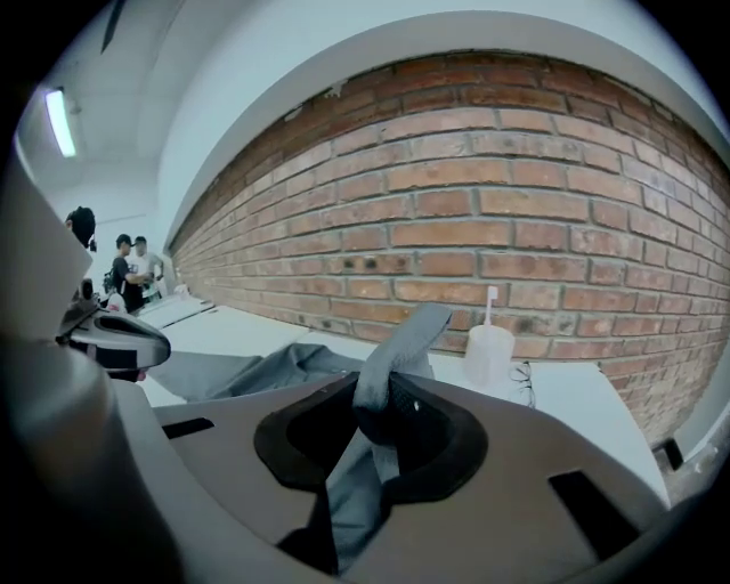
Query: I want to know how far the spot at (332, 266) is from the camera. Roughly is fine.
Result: 44 cm.
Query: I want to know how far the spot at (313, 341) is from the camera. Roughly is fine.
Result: 48 cm.
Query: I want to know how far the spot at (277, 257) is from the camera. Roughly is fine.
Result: 53 cm.
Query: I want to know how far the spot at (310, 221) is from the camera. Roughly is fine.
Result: 43 cm.
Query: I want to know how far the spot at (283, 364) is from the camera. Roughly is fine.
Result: 35 cm.
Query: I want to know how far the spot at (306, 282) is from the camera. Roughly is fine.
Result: 50 cm.
